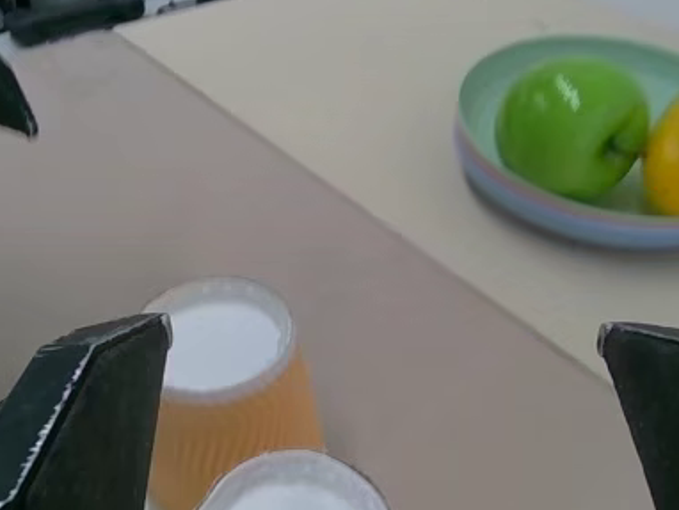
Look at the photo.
the spot at (623, 77) camera range (mm) = 374
the spot at (292, 162) camera range (mm) = 478
the spot at (231, 242) camera range (mm) = 406
the spot at (514, 358) camera range (mm) = 337
the spot at (418, 295) camera range (mm) = 372
the spot at (633, 201) camera range (mm) = 399
est. distance the spot at (633, 201) to the spot at (418, 295) (mm) = 138
